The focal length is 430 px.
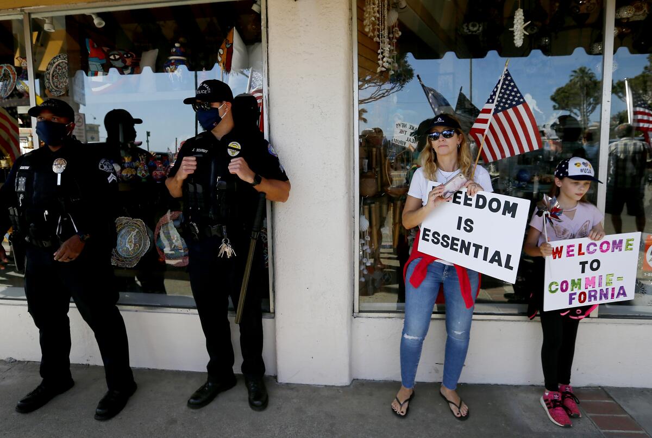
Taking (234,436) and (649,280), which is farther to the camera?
(649,280)

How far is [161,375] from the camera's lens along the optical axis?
11.5 feet

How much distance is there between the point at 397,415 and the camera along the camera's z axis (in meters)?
2.92

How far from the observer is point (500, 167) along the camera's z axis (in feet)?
12.2

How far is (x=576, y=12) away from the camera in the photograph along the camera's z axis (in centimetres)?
354

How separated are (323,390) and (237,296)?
970mm

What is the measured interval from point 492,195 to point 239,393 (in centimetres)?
226

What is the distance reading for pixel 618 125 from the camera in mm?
3615

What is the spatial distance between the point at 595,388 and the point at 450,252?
5.51 feet

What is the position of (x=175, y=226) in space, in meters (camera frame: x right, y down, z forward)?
(-1.39, 0.07, 4.01)

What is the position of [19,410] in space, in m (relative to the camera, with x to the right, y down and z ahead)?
(-2.12, 1.32, 3.01)

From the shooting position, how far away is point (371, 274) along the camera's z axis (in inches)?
141

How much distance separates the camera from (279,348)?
3314 mm

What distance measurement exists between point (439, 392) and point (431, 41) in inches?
113

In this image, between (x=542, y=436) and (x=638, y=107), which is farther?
(x=638, y=107)

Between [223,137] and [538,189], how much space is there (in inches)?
104

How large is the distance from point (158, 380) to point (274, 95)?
94.0 inches

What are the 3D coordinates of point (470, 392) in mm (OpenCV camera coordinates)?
(1068, 1281, 3213)

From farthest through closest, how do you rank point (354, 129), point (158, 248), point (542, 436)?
1. point (158, 248)
2. point (354, 129)
3. point (542, 436)

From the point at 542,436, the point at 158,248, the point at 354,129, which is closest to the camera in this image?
the point at 542,436

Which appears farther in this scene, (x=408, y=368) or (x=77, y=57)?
(x=77, y=57)

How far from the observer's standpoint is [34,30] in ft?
12.4

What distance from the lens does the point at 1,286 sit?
13.3ft
